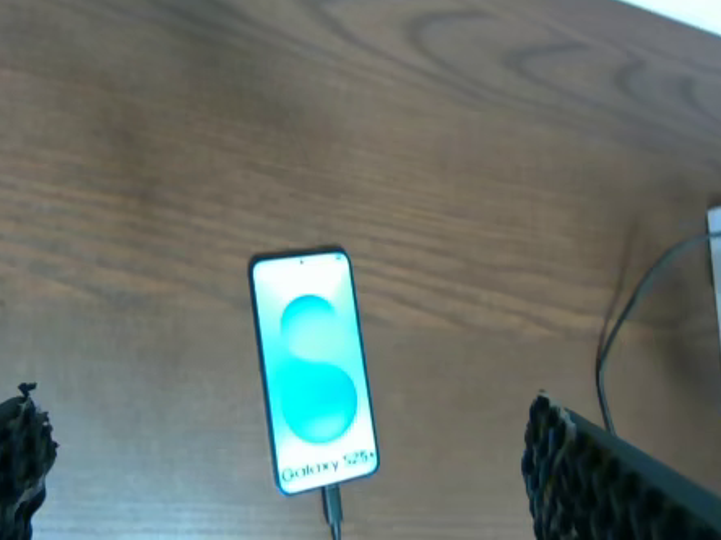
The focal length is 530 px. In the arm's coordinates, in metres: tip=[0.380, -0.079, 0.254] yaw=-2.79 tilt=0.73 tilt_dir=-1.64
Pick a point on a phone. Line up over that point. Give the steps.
Phone: pixel (301, 281)
Going straight down, the gripper lands at: (149, 377)
Offset right in the picture: about 0.098 m
Offset up in the picture: about 0.066 m
Picture right, in the arm's axes = (cos(yaw), sin(yaw)) = (cos(-2.79), sin(-2.79)) = (-0.939, -0.344)
Picture up, in the arm's axes = (-sin(yaw), cos(yaw)) = (0.344, -0.939)
Move = offset right * picture right + offset up * picture up = 0.098 * (-0.939, -0.344) + 0.066 * (0.344, -0.939) = (-0.069, -0.096) m
Target = tip + move = (0.380, -0.079) + (-0.069, -0.096) = (0.311, -0.175) m
Distance to move = sqrt((-0.069)^2 + (-0.096)^2) = 0.118 m
Already lined up (within 0.02 m)? 0.118 >= 0.02, so no
